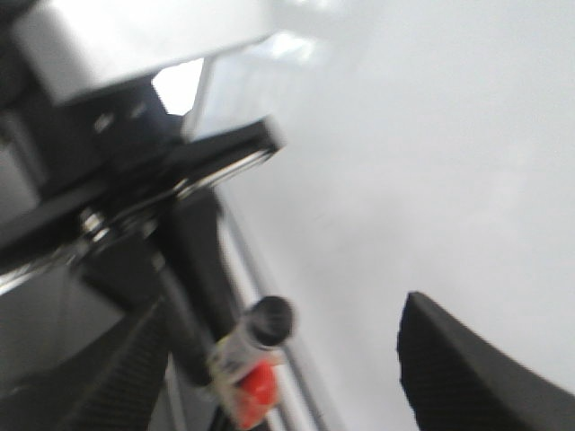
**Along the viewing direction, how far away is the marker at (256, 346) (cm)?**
about 15.4 cm

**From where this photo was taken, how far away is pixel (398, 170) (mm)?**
about 339 mm

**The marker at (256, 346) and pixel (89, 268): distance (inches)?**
about 2.7 in

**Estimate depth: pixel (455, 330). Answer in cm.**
about 9.2 cm

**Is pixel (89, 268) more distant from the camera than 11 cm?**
yes

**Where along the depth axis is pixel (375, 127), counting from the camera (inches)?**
about 14.3 in

